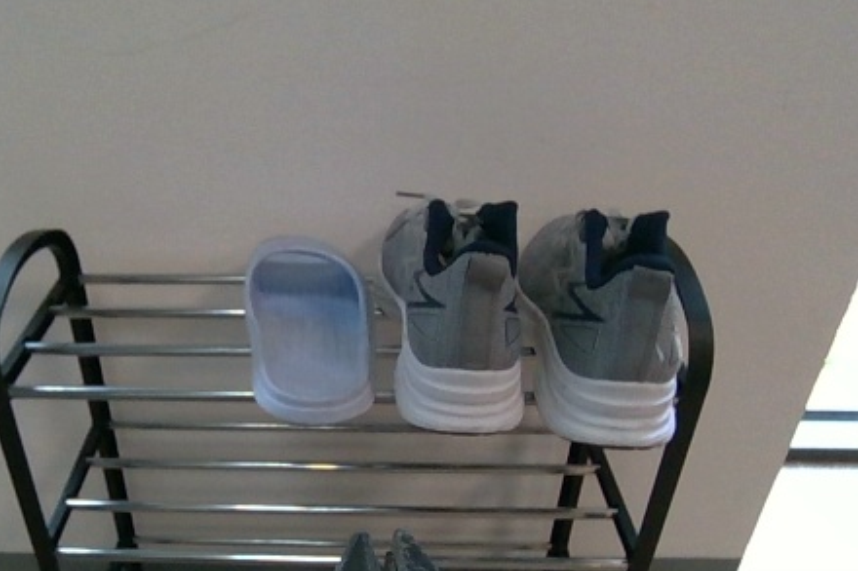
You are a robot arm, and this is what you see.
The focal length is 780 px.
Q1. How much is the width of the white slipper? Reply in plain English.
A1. Measured across, the white slipper comes to 3.4 inches.

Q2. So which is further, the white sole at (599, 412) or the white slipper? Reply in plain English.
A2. In this photo, of the white sole at (599, 412) and the white slipper, the more distant one is the white slipper.

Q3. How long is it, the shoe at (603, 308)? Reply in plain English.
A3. The overall length of the shoe at (603, 308) works out to 6.0 inches.

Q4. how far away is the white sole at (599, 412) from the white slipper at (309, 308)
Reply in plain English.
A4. The segment joining the white slipper at (309, 308) and the white sole at (599, 412) has a length of 9.2 inches.

